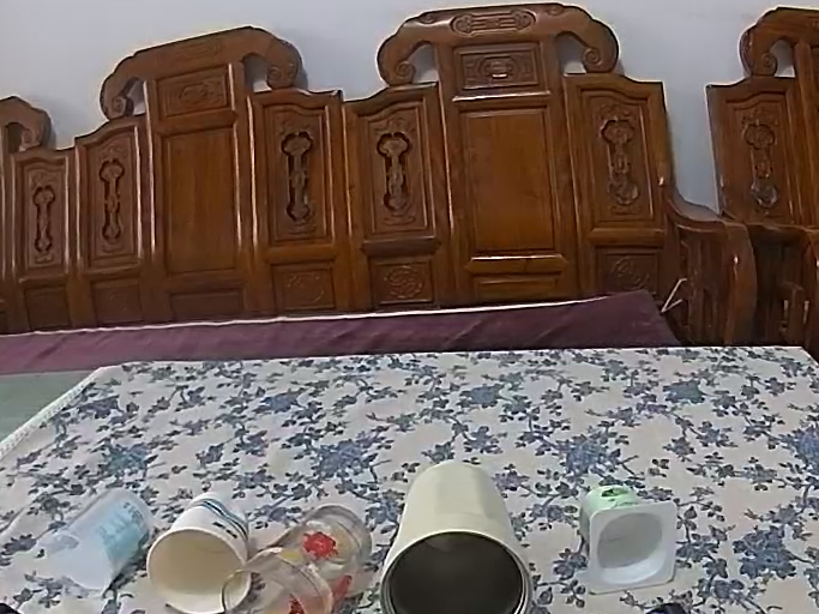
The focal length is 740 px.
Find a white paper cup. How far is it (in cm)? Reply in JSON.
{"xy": [193, 560], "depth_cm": 49.8}
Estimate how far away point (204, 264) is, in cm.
168.4
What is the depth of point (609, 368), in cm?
83.1
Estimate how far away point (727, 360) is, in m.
0.812
